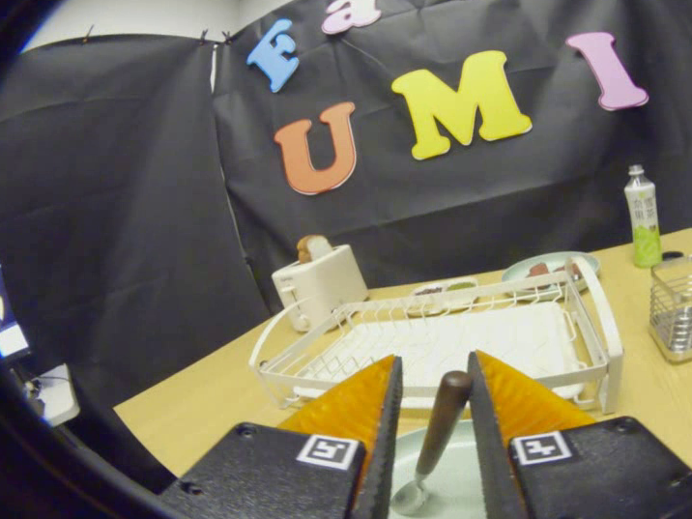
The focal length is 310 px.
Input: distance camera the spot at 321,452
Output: 7.3cm
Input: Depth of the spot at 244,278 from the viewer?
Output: 118.9cm
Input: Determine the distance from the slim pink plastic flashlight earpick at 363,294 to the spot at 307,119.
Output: No slim pink plastic flashlight earpick in this image
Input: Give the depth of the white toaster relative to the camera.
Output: 66.2cm
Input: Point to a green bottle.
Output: 643,216
